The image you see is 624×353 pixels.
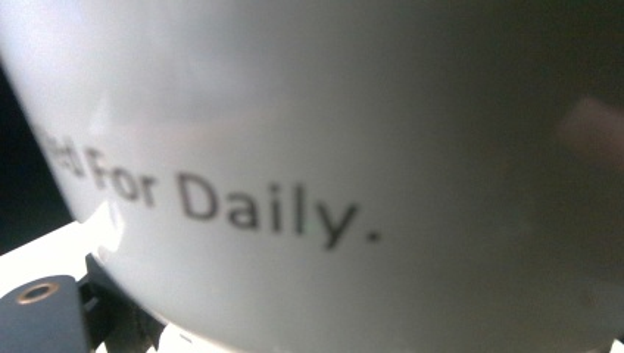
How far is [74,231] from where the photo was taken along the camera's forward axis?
18.51 inches
